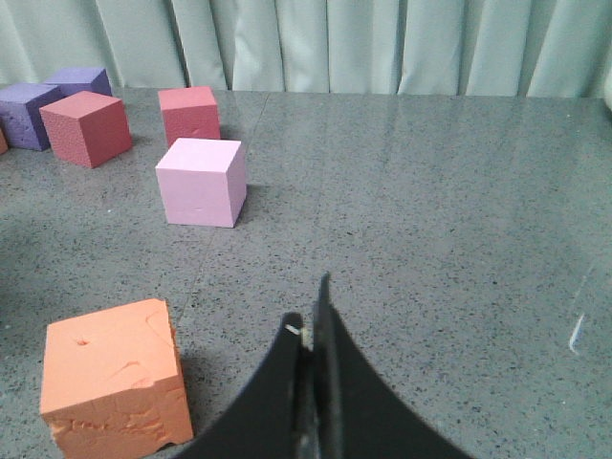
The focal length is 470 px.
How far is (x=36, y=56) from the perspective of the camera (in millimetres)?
733

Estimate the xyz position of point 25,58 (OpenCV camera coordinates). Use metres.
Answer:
(-0.431, -0.248, 0.737)

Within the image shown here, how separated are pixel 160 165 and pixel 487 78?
506 millimetres

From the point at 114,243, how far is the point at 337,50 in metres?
0.432

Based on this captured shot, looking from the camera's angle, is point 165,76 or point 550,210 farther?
point 165,76

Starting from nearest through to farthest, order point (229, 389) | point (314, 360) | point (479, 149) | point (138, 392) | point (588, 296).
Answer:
point (314, 360) < point (138, 392) < point (229, 389) < point (588, 296) < point (479, 149)

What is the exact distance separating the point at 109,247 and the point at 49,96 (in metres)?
0.256

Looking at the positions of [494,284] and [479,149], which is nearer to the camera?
[494,284]

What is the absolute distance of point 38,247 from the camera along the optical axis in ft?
1.352

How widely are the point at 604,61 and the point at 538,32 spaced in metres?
0.109

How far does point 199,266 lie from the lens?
391 millimetres

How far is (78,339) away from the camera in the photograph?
0.253m

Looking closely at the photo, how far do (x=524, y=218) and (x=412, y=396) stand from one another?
0.235 meters

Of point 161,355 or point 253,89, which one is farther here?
point 253,89

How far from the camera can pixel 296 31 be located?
674 millimetres

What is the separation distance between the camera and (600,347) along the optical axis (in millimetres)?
321

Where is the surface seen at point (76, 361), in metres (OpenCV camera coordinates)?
(-0.115, 0.073, 0.241)

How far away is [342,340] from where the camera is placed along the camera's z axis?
9.6cm

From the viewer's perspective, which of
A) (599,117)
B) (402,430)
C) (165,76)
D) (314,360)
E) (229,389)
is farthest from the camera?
(165,76)

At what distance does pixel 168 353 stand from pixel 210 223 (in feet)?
0.656

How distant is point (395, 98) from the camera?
0.697 meters

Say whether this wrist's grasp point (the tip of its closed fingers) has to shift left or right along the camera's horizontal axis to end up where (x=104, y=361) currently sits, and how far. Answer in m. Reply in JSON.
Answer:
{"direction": "left", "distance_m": 0.104}

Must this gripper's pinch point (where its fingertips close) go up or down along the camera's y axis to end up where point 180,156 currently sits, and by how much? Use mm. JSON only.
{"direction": "up", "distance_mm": 87}

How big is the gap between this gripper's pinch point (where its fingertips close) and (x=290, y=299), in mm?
245

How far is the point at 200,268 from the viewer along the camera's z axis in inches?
15.32

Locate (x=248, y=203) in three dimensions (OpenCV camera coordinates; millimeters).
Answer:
(-55, -15, 468)

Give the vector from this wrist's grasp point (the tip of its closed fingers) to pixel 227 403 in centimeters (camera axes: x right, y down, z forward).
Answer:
(-4.9, 8.0, 17.2)
